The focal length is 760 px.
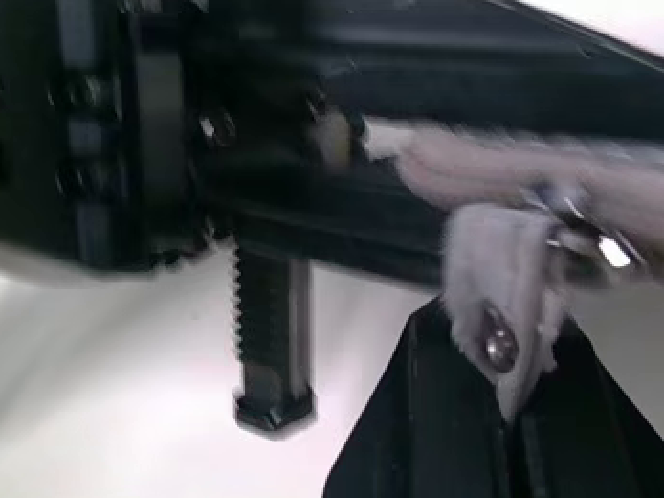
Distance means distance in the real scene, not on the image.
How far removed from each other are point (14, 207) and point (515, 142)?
0.067 m

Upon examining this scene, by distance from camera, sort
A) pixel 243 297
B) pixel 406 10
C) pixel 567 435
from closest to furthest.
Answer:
pixel 567 435
pixel 406 10
pixel 243 297

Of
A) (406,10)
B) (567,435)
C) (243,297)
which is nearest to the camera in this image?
(567,435)

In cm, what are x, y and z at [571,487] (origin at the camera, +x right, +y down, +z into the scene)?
(1.9, 1.9, 5.9)

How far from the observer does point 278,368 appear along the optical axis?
12.9 centimetres

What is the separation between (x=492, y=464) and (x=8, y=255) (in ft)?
0.255

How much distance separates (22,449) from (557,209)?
0.622 ft

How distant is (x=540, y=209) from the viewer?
0.068 meters

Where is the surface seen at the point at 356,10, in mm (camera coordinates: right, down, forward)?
(3, -29, 91)

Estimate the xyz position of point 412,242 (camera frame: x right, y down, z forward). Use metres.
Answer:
(0.010, -0.001, 0.088)

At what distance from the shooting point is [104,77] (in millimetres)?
95

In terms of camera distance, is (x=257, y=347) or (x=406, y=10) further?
(x=257, y=347)

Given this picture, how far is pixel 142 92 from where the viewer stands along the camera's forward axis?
0.096 metres

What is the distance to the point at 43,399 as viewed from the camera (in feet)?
0.742

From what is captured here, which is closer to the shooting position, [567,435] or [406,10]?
[567,435]

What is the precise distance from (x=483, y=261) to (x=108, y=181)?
5.3cm

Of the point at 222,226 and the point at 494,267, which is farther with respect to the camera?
the point at 222,226

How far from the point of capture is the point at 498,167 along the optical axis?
0.080 meters

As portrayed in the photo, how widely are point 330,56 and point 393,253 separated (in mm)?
26

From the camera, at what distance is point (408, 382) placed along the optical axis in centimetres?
6.9

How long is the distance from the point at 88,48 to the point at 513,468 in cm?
6.8

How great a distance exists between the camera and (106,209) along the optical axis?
99 millimetres

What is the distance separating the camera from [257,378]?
132 millimetres
